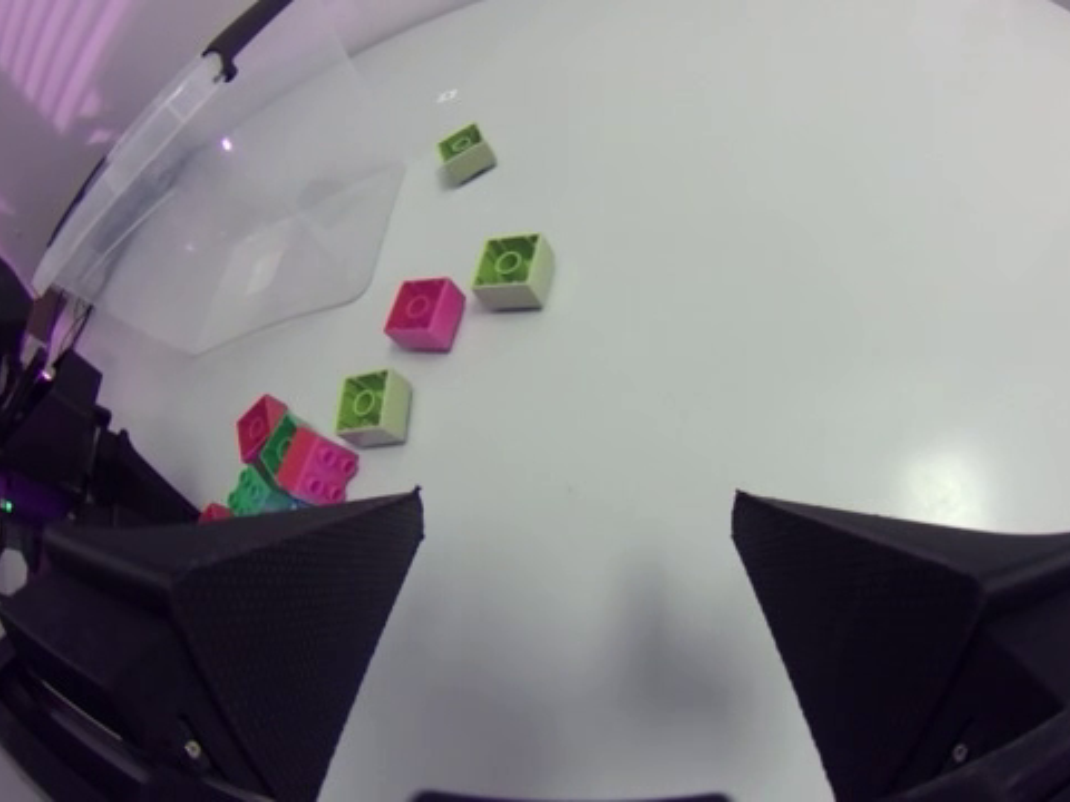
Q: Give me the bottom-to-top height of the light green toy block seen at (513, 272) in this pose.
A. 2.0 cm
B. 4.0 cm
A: A.
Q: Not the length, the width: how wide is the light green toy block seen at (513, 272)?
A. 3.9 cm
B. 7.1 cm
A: A.
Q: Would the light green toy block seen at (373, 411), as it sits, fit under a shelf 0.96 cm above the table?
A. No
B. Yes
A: A.
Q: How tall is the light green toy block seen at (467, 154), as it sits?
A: 2.2 cm
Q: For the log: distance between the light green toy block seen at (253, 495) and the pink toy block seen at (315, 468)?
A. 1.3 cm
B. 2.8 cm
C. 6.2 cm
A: C.
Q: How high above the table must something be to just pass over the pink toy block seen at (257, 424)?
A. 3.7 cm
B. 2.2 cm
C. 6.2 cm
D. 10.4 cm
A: B.
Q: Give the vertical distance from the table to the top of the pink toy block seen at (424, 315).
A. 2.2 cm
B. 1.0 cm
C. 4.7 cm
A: A.
